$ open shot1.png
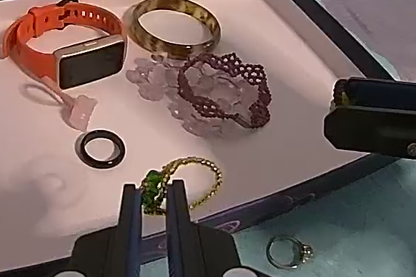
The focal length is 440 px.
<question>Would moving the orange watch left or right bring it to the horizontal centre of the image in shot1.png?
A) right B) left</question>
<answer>A) right</answer>
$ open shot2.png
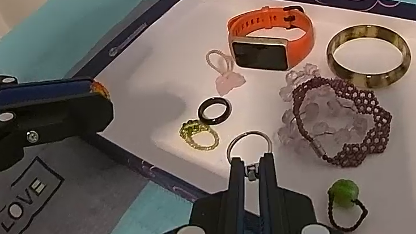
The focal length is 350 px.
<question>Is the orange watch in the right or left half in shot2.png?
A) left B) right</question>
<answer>B) right</answer>
